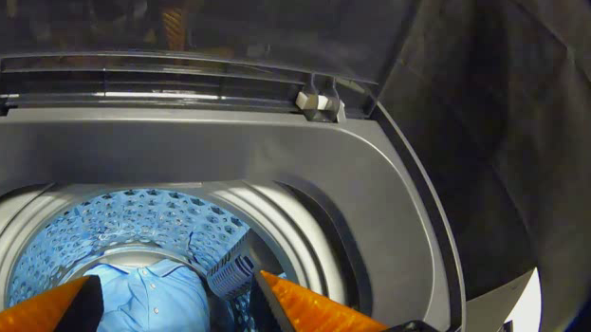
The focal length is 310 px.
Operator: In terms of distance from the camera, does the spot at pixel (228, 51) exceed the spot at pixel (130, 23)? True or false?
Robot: True.
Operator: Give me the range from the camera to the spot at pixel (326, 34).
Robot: 0.214 m.
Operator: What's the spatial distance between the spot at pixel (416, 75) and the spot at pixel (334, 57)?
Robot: 0.555 m.
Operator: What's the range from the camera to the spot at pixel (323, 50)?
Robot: 0.225 m.
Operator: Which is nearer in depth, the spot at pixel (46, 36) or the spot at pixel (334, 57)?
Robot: The spot at pixel (46, 36).
